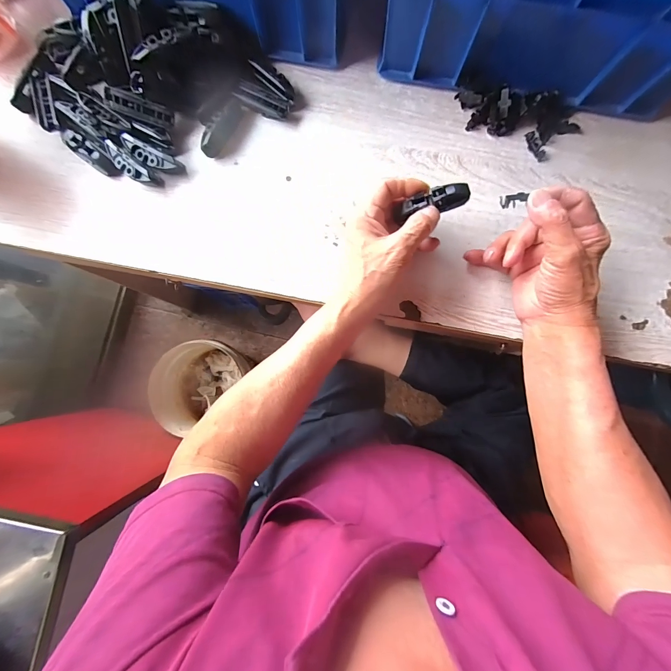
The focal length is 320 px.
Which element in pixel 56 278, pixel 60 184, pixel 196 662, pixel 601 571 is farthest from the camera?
pixel 56 278

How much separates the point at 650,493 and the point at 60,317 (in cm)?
144.4

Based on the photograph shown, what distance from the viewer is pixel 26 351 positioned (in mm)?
1021

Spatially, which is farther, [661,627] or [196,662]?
[661,627]

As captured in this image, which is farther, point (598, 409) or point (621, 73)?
point (621, 73)

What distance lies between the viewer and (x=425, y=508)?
0.30m

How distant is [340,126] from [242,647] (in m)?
0.47

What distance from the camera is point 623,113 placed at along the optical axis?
377 mm

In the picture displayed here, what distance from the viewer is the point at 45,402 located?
3.733 feet

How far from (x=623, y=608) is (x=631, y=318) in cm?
27.9

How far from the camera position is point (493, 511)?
0.999ft

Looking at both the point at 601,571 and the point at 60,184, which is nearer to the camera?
the point at 601,571

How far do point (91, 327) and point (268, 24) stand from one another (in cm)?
120.0

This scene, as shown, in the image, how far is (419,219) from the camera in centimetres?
29.7

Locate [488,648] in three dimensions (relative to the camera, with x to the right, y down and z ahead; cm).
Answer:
(8.5, 17.5, 18.0)

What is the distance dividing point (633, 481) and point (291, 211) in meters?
0.41

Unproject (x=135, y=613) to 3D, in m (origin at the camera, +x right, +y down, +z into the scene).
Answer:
(-0.117, 0.163, 0.189)

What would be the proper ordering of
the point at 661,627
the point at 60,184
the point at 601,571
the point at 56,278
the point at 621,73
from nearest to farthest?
the point at 661,627
the point at 601,571
the point at 621,73
the point at 60,184
the point at 56,278

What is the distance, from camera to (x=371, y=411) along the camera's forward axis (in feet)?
1.59

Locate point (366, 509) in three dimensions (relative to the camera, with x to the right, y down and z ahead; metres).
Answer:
(0.029, 0.161, 0.299)

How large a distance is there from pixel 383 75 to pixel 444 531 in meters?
0.49

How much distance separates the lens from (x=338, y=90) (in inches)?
15.33

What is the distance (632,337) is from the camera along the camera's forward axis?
0.36 metres
